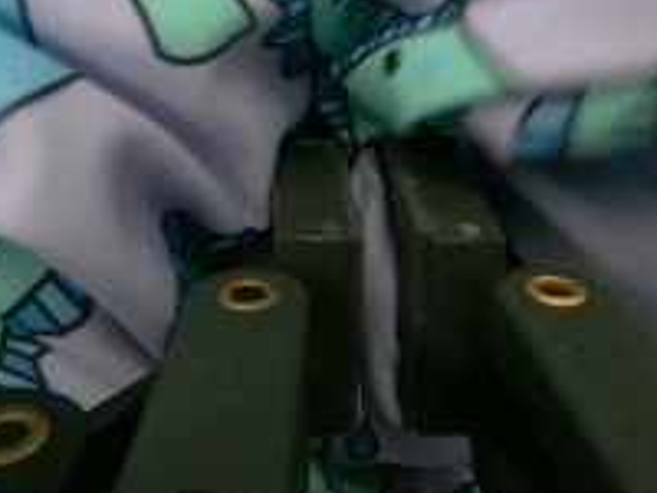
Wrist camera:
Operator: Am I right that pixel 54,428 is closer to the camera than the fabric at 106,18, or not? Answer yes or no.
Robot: yes
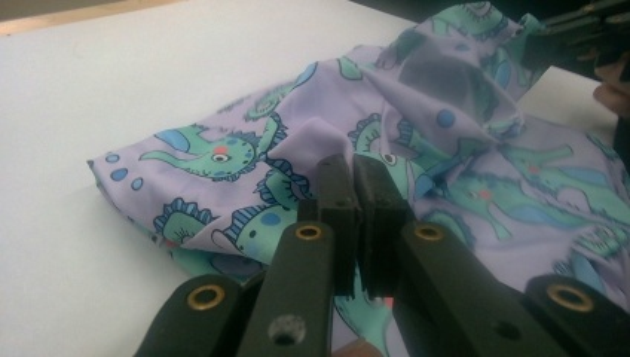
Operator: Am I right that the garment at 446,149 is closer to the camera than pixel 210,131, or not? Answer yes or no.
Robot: yes
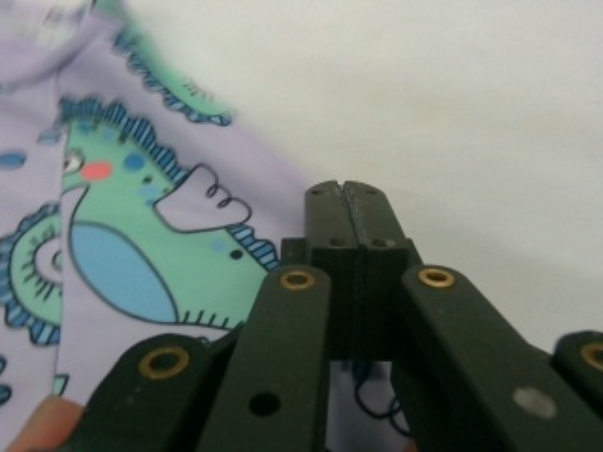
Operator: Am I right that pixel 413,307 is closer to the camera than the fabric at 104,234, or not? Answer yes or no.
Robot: yes
